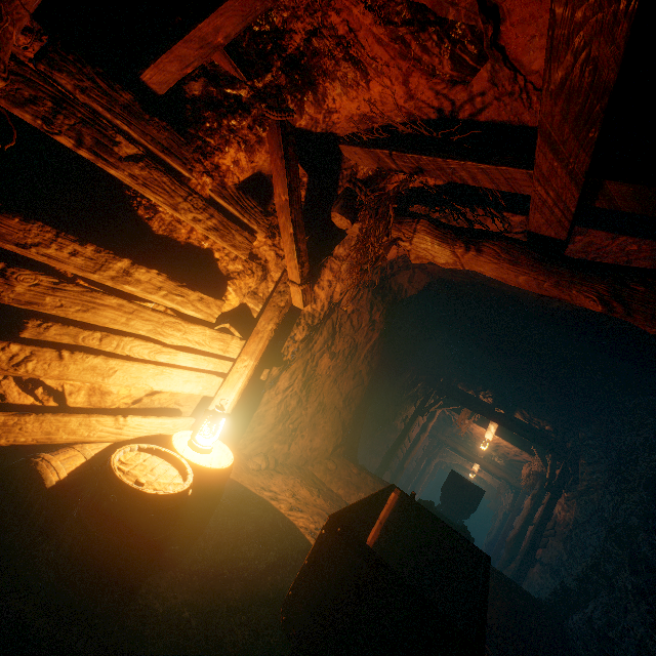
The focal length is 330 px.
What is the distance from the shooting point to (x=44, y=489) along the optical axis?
7.74 ft

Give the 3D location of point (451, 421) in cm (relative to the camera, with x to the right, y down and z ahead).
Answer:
(590, 448, 1566)

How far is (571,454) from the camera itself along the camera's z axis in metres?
8.98

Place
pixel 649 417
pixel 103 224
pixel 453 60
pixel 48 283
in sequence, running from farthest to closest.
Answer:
pixel 649 417, pixel 103 224, pixel 48 283, pixel 453 60

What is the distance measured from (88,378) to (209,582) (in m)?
2.21

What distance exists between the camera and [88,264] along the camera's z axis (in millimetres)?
2256

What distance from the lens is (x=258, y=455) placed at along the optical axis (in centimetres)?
556

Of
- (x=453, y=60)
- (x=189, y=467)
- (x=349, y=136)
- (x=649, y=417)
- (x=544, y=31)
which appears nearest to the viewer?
(x=544, y=31)

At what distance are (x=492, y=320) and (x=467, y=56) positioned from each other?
22.0 feet

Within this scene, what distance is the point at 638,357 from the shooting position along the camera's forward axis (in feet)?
17.0

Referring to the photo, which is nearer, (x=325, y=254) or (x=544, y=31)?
(x=544, y=31)

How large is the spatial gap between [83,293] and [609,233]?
14.1ft

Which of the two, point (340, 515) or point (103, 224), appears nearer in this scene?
point (340, 515)

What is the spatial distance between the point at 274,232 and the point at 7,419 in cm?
255

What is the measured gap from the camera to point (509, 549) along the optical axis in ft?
34.4

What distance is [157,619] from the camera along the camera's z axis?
97.9 inches

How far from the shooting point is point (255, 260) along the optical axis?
3367 millimetres

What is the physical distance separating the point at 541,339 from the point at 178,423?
7.29 metres

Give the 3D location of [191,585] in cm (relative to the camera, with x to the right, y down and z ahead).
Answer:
(-125, 235, 299)

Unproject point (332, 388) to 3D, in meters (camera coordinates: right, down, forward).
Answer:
(0.09, 1.22, 6.54)

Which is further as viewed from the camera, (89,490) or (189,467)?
(189,467)

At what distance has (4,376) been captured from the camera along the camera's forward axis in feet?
8.57

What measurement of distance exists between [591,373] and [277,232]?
24.8ft
